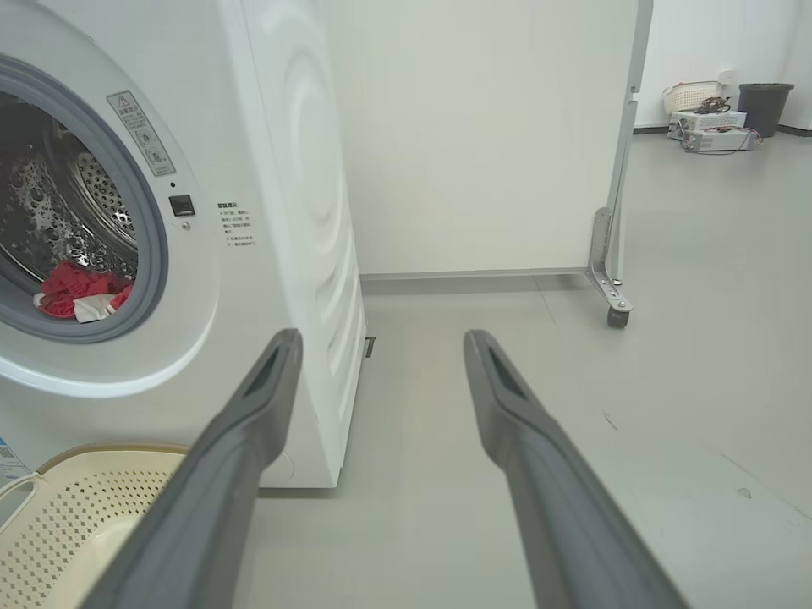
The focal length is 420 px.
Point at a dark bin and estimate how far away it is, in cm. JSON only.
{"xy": [764, 105], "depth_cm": 200.1}
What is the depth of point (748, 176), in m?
1.70
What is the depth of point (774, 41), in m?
2.05
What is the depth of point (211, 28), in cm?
31.4
